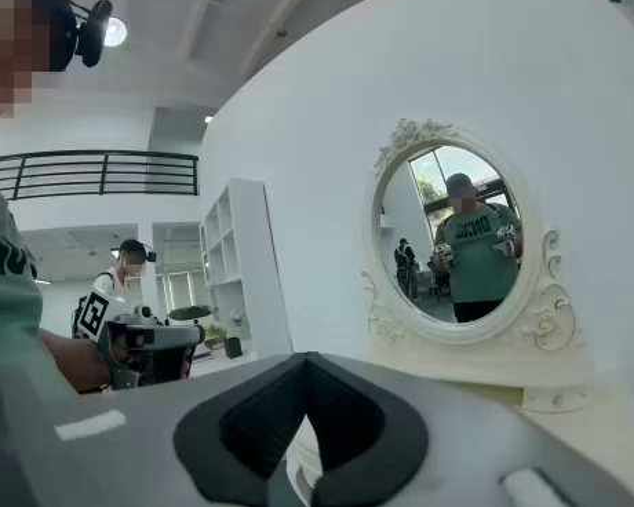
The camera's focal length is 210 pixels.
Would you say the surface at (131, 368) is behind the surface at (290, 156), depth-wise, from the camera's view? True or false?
false
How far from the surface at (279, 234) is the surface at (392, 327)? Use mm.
about 846mm
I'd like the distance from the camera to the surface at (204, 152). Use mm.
about 2720mm
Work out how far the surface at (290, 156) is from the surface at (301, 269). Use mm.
about 645mm
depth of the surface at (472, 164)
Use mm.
about 500mm
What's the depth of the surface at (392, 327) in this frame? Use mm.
about 697mm
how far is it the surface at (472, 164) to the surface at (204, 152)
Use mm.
about 3346mm
